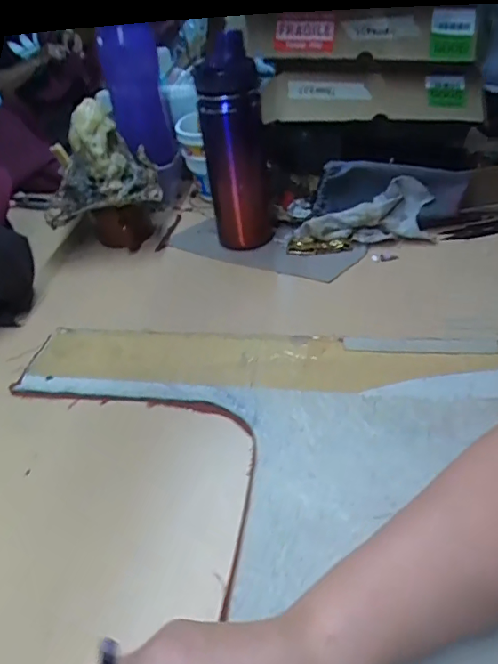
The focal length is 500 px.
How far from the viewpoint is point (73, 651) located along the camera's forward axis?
29.7cm

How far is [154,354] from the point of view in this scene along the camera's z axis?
49.6cm

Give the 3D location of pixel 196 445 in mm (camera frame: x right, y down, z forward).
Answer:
(-42, 91, 400)

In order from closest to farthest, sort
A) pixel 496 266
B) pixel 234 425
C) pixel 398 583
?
1. pixel 398 583
2. pixel 234 425
3. pixel 496 266

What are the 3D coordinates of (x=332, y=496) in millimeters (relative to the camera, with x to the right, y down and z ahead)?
(59, 117, 354)

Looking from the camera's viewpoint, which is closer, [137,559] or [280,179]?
[137,559]

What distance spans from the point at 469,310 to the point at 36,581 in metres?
0.44

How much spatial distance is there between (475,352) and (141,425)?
0.30 meters

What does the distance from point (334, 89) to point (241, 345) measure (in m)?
0.38

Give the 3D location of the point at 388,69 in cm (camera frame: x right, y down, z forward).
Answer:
(17.8, -33.5, 63.5)

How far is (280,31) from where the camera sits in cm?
60.5

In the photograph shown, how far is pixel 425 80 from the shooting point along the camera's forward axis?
2.083 feet

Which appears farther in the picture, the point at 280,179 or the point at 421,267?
the point at 280,179

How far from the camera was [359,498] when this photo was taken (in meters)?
0.35

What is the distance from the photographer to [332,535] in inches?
13.05

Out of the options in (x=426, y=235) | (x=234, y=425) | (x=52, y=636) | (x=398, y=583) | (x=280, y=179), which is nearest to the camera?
(x=398, y=583)

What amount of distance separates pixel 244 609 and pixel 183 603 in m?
0.04

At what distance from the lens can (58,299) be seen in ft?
1.93

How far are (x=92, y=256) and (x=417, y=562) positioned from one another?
55.7 centimetres

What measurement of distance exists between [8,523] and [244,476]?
0.582 feet

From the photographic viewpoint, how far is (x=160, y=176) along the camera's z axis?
2.447 ft

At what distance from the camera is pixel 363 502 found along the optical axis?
1.140 feet

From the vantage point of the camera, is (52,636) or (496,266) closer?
(52,636)
